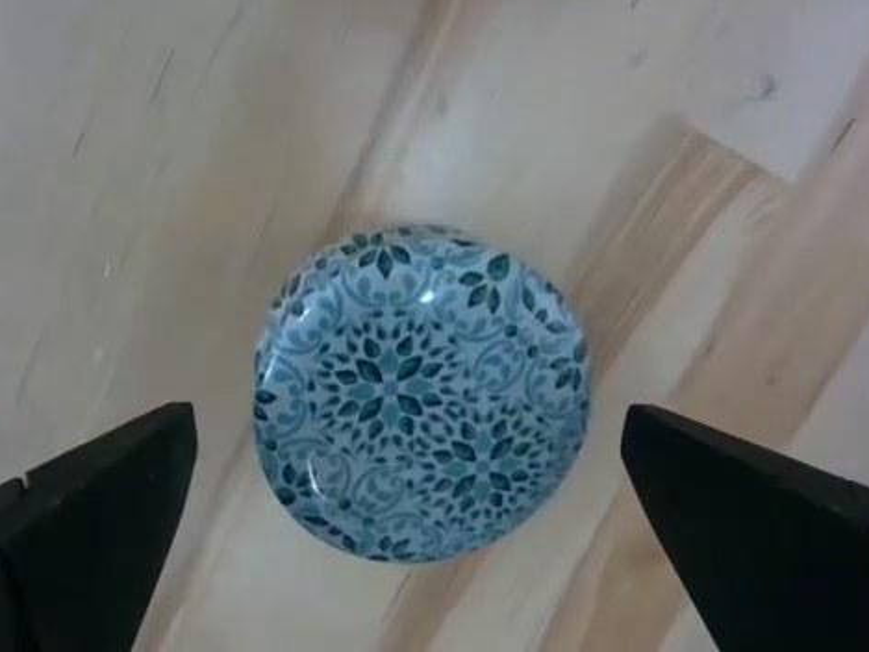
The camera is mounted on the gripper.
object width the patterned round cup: 5.7 centimetres
